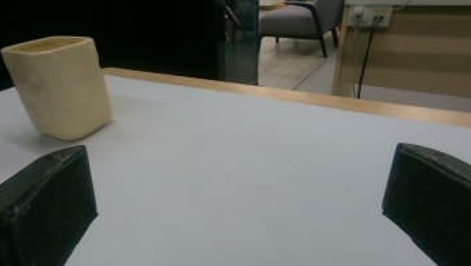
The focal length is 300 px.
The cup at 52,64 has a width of 10.2cm.
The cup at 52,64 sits 31.8cm from the camera.
